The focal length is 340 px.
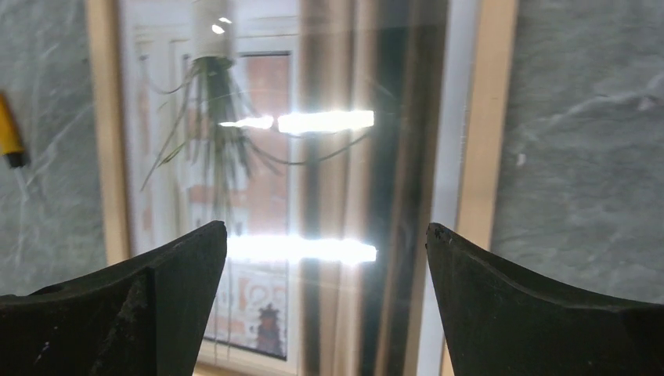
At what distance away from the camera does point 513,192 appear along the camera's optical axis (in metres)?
0.231

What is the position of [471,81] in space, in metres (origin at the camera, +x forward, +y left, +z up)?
(0.209, -0.082, 0.065)

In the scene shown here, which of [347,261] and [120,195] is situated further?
[120,195]

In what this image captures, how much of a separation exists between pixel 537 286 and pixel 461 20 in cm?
20.0

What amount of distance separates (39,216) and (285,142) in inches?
12.80

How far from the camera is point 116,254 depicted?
32.4 centimetres

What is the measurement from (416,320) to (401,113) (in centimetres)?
16.0

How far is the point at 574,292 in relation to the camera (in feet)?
0.245

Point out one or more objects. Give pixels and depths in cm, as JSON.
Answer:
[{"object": "screwdriver", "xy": [8, 133], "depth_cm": 36.0}]

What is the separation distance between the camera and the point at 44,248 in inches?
15.33

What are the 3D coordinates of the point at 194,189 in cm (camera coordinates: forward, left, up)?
(30.6, 13.0, -0.3)

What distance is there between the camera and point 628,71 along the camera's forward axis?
0.201 m

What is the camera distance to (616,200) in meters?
0.213

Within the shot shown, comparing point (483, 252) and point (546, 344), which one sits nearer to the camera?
point (546, 344)

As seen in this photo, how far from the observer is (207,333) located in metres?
0.330

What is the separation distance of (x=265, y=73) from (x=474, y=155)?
16.9 centimetres

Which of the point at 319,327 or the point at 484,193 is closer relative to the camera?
the point at 484,193

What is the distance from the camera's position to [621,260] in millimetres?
218
